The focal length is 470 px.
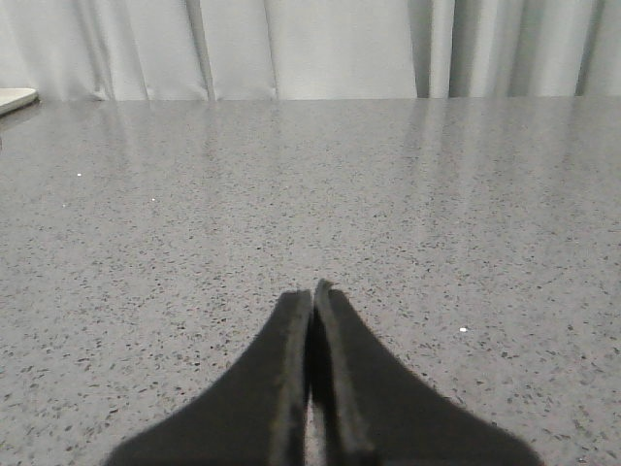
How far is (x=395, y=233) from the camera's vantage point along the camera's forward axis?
1.030 ft

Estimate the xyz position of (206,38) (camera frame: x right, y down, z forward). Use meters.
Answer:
(-0.139, -0.229, 0.632)

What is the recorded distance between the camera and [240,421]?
0.064 m

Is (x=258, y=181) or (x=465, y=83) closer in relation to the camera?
(x=258, y=181)

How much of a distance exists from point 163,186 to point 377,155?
198mm

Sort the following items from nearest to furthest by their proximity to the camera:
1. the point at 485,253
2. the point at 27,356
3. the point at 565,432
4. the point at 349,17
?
the point at 565,432 → the point at 27,356 → the point at 485,253 → the point at 349,17

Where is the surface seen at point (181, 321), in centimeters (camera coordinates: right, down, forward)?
(-6.4, 5.5, 23.7)

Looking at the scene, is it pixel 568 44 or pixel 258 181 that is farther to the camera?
pixel 568 44

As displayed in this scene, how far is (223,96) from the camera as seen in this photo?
67.3 centimetres

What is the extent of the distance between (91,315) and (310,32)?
1.660 feet

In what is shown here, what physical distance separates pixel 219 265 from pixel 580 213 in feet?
0.821

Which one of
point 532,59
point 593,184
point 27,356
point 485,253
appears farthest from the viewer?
point 532,59

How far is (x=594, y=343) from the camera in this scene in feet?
0.715

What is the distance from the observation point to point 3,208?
363 mm

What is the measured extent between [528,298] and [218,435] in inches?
8.89

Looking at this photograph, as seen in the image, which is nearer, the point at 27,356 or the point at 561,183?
the point at 27,356

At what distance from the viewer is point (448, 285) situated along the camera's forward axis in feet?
0.853

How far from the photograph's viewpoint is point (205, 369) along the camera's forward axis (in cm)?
20.8

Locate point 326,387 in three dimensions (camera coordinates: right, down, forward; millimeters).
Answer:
(3, 33, 89)

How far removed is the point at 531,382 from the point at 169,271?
195 mm

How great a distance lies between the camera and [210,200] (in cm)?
36.8

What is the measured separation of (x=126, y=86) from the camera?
2.220 feet

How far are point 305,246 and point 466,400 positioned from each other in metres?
0.140
